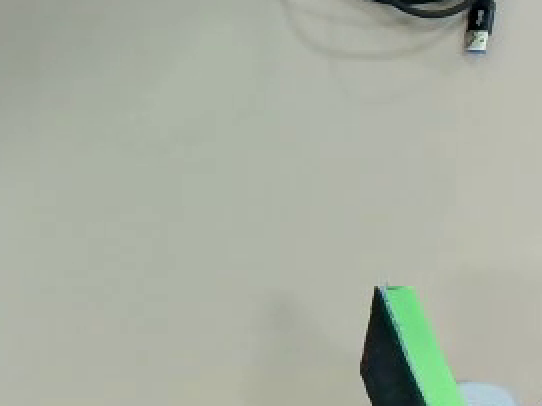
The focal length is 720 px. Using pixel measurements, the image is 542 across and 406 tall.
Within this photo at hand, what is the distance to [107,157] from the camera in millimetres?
359

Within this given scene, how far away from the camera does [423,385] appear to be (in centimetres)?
11.3

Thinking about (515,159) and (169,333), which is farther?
(515,159)

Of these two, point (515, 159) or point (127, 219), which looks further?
point (515, 159)

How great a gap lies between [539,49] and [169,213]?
0.803 feet

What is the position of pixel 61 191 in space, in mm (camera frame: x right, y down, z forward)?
(-105, -5, 352)

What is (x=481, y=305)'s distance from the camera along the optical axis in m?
0.39

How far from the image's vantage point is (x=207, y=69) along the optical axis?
0.38 meters

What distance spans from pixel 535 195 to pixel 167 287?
0.22m

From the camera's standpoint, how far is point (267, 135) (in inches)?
14.88

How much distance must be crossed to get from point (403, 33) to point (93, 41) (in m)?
0.17

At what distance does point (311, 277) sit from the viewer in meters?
0.37

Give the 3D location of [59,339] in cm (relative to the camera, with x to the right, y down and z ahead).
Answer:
(-10.3, 6.9, 34.4)

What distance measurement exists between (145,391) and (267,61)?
0.18 metres

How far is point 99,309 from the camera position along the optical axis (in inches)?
13.78

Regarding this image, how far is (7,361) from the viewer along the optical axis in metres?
0.34

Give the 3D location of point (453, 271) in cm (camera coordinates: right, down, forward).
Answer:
(10.1, 3.8, 39.1)

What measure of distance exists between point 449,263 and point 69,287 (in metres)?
0.20

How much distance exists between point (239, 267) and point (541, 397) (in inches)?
7.63

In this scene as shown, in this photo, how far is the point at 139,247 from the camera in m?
0.36
